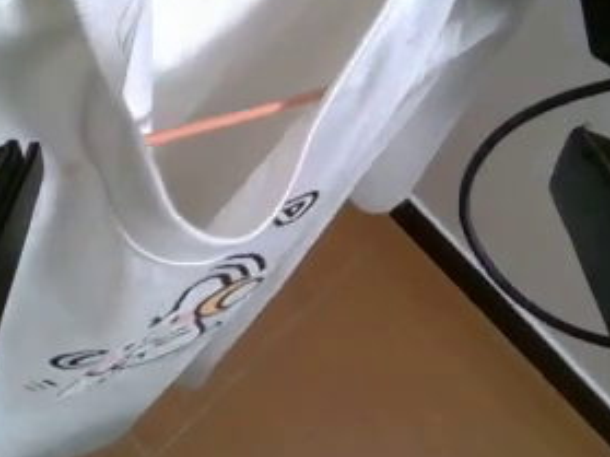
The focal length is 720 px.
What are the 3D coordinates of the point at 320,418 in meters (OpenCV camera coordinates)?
(0.028, 0.392, 1.494)

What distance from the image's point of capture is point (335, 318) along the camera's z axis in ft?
5.31

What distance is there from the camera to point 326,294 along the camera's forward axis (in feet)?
5.36

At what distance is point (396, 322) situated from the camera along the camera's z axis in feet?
5.49

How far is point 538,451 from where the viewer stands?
166.1cm

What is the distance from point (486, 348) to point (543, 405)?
18.1 cm

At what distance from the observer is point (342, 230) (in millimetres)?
1711

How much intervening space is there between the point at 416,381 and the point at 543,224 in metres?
0.44

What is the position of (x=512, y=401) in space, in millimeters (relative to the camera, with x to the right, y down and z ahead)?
(471, 395, 1694)

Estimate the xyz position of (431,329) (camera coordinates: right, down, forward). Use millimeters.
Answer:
(290, 233, 1699)

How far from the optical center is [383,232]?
176.6 cm

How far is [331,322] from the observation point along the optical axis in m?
1.61

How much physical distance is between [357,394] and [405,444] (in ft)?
0.47

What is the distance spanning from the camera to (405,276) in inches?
68.42

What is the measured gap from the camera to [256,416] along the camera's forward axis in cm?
144.3
